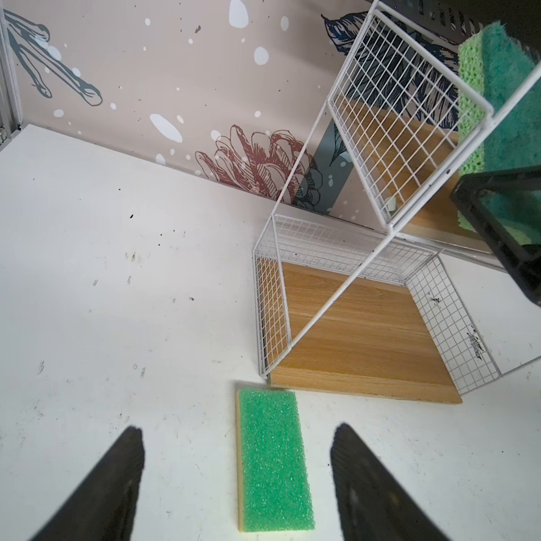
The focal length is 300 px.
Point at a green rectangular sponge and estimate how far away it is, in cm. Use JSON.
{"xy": [275, 506], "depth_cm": 27.8}
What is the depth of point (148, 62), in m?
0.488
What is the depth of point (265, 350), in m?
0.381
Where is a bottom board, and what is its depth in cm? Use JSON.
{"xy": [368, 350], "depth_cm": 43.0}
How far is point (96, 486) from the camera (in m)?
0.069
